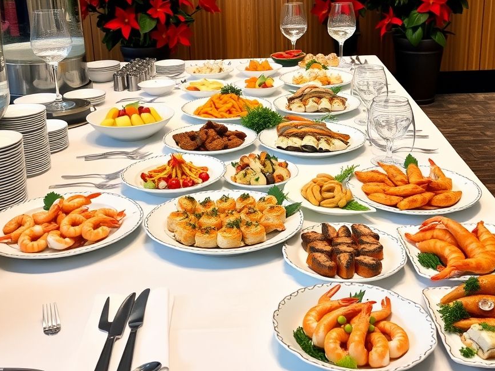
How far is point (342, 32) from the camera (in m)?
2.832
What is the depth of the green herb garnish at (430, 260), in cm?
111.0
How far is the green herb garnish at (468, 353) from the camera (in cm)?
85.7
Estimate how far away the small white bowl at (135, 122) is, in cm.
191.3
